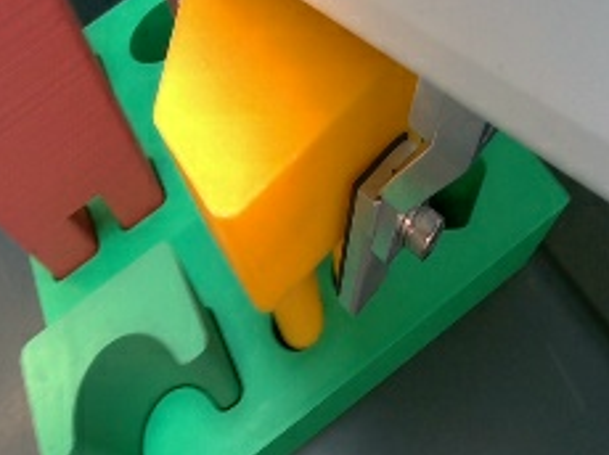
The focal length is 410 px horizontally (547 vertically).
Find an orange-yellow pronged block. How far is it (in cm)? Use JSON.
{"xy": [271, 112], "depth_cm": 10.3}
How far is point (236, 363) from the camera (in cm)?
18.1
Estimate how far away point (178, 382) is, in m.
0.179
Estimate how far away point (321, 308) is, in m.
0.177
